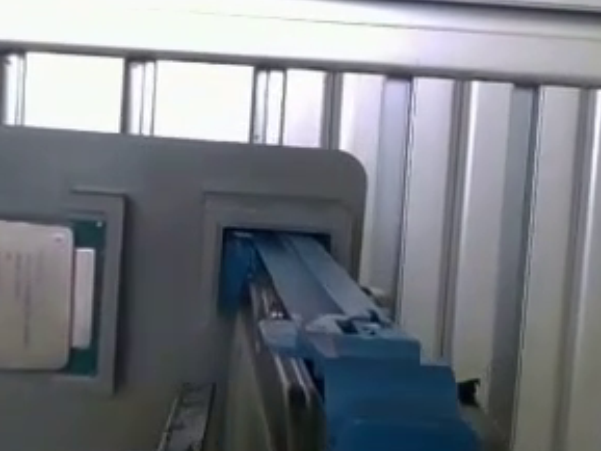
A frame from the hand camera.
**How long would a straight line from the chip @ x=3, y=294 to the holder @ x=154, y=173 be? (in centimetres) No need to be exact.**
5cm

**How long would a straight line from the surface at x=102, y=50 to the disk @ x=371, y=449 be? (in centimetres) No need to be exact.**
17cm

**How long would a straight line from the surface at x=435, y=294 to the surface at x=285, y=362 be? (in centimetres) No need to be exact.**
13cm

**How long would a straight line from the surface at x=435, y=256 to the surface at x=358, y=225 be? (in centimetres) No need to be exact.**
3cm

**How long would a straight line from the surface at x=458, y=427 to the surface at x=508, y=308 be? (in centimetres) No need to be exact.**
16cm

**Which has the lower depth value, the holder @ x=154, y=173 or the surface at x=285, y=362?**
the surface at x=285, y=362

